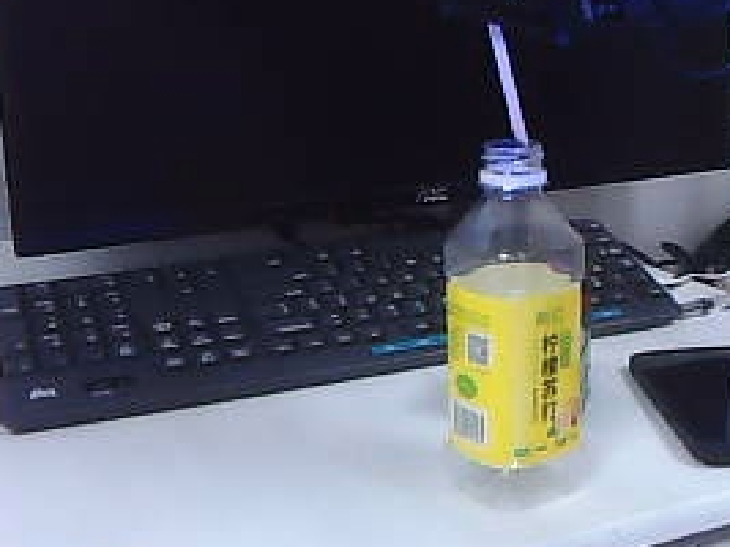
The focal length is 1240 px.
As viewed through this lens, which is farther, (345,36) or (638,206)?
(638,206)

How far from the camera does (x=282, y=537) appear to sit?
594 mm

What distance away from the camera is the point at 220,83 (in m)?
0.833

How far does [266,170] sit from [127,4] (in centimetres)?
14.1

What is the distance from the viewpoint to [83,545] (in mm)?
601

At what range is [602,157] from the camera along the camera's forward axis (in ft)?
3.123

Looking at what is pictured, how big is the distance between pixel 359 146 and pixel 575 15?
37.5 centimetres

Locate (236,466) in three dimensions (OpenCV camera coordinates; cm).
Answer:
(-6.5, 10.0, 67.6)

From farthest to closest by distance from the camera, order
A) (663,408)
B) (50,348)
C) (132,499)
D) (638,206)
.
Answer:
(638,206) > (50,348) > (663,408) > (132,499)

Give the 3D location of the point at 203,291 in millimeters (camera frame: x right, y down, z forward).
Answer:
(-104, 11, 848)

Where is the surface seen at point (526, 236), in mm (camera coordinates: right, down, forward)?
(75, -17, 580)

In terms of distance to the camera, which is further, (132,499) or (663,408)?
(663,408)

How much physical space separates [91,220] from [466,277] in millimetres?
324

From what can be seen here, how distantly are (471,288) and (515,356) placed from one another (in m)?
0.038

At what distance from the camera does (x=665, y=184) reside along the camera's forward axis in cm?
110.8

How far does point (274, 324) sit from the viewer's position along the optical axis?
2.685ft

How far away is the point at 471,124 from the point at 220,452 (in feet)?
1.082

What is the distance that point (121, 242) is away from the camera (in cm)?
83.6

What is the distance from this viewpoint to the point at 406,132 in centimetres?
88.7

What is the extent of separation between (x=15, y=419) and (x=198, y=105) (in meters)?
0.227

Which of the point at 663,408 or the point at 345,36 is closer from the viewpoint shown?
the point at 663,408

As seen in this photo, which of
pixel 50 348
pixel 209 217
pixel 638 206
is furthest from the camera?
pixel 638 206

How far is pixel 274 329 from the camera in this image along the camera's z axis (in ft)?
2.665
